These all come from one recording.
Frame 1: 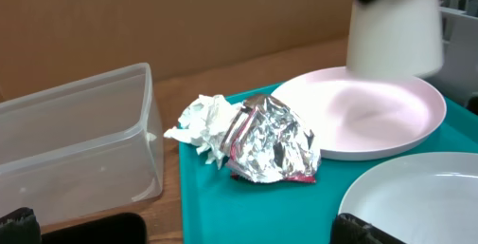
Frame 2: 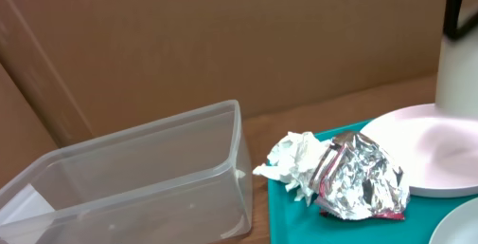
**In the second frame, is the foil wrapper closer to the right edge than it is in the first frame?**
yes

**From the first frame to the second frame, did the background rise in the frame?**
no

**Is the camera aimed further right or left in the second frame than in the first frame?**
left

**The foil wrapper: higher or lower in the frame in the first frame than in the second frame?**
higher

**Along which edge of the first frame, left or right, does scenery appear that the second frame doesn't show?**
right

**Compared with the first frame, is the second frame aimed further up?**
yes

